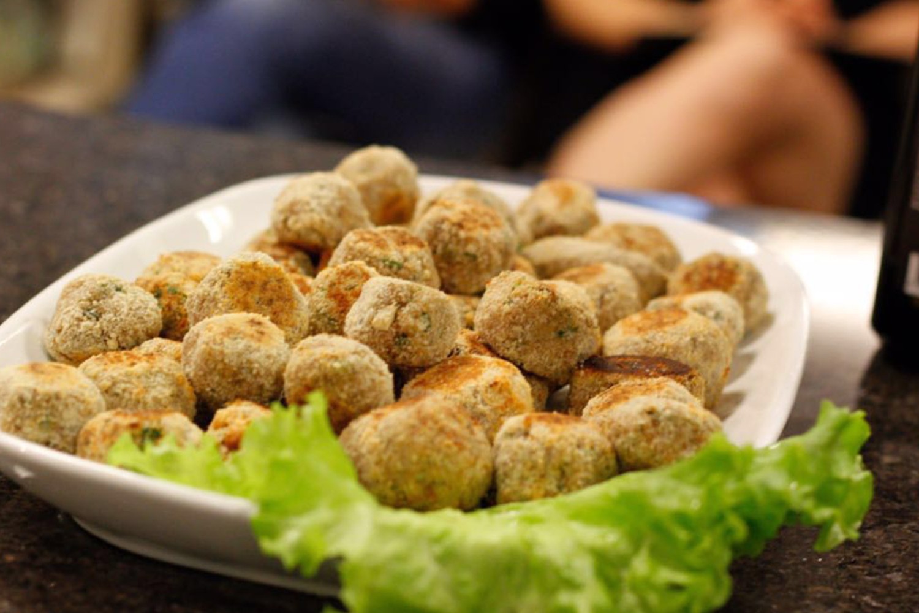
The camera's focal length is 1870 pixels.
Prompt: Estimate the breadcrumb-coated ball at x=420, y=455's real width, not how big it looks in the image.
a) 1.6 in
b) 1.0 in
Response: a) 1.6 in

